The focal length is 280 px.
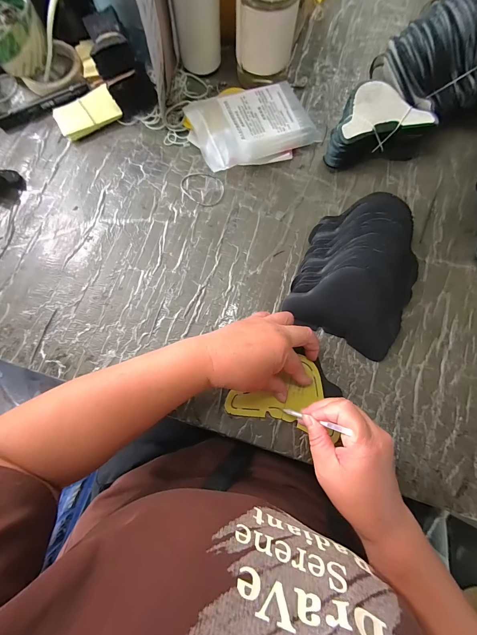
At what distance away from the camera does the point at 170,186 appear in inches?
16.39

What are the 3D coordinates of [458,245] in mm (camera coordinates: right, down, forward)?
(307, -100, 395)

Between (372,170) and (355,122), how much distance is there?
0.236ft

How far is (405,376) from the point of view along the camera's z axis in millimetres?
357

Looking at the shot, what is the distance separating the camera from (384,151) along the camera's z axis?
0.423 meters

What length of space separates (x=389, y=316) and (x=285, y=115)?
1.050ft

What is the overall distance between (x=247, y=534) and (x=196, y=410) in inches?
6.12

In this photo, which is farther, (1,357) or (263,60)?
(263,60)

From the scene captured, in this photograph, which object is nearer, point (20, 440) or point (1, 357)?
point (20, 440)

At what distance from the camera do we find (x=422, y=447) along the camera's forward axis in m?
0.337

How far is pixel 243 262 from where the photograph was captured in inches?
15.43

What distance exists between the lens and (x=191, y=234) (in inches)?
15.78

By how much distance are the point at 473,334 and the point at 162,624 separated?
1.413 feet

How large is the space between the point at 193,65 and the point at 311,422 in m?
0.546

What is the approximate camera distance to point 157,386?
0.871 ft

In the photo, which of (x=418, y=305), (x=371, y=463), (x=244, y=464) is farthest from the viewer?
(x=418, y=305)

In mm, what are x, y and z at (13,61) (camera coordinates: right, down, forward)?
(-326, -372, 412)

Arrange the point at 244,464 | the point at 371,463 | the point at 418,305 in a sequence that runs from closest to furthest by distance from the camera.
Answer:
the point at 371,463 < the point at 244,464 < the point at 418,305

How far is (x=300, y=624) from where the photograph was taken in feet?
0.572

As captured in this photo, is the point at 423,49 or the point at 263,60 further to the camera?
the point at 263,60

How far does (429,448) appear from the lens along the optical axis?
33.7 centimetres

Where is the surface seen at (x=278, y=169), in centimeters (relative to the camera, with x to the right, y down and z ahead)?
(6.0, -22.1, 42.5)

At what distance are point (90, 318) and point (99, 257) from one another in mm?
86
